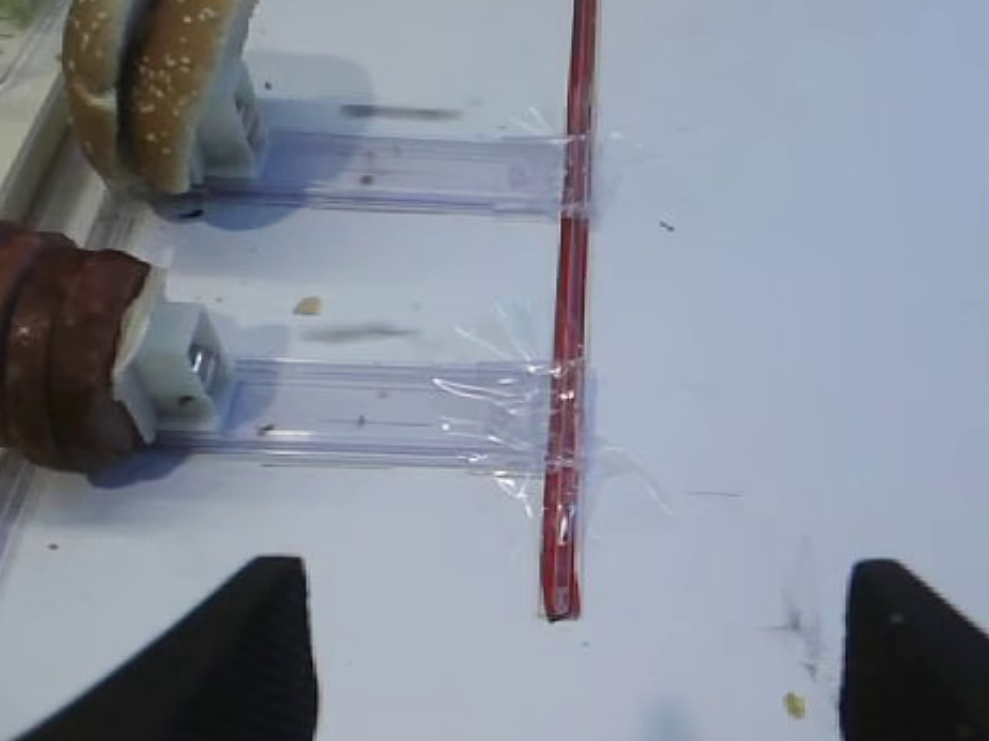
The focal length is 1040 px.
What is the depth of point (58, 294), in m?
0.288
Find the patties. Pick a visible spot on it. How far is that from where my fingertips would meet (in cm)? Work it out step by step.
Where the fingertips would meet: pixel (578, 637), depth ≈ 11.9 cm
Patties: pixel (18, 341), depth ≈ 27.9 cm
Forward = object depth − fingertip depth = 27.9 − 11.9 = 16.0 cm
Right of the fingertips ≈ -14.9 cm
Down from the fingertips ≈ -3.5 cm
Total distance = √(forward² + right² + down²) = √(16.0² + (-14.9)² + (-3.5)²) = 22.1 cm
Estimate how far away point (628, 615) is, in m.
0.300
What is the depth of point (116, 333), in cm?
28.9
